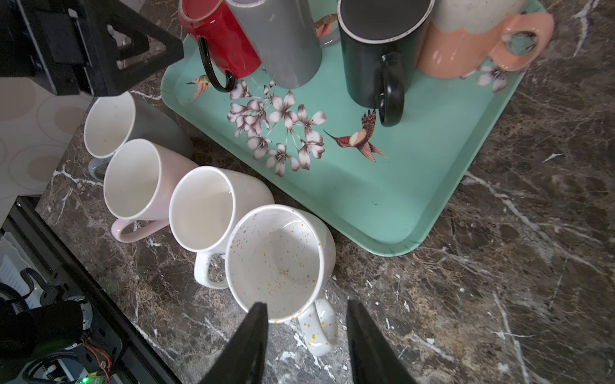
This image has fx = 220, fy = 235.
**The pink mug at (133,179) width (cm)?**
Approximately 8.2 centimeters.

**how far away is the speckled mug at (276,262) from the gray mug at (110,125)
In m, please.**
It comes to 0.268 meters.

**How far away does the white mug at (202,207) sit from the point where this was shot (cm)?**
26.3 centimeters from the camera.

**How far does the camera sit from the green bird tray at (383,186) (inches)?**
Around 9.9 inches.

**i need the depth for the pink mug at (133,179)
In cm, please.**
25.2 centimeters, roughly.

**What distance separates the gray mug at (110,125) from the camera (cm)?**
It's roughly 27.3 centimeters from the lens.

